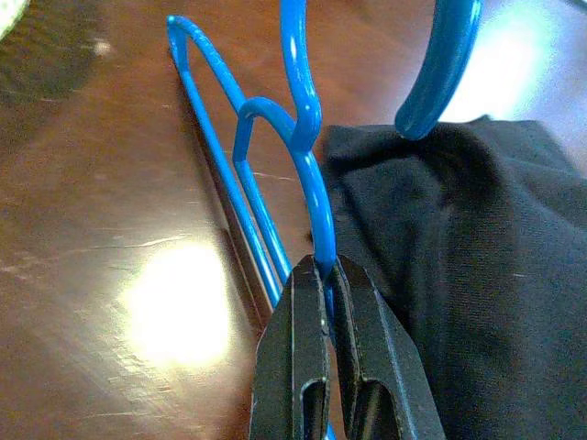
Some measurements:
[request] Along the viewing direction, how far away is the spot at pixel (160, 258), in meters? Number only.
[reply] 0.156
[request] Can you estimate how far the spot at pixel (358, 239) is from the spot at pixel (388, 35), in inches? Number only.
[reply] 8.4
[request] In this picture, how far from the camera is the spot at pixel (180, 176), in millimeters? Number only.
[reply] 179
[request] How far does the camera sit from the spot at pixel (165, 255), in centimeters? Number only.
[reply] 15.8
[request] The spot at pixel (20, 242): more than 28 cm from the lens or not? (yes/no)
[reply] No.
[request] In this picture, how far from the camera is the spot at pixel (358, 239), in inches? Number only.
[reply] 6.9
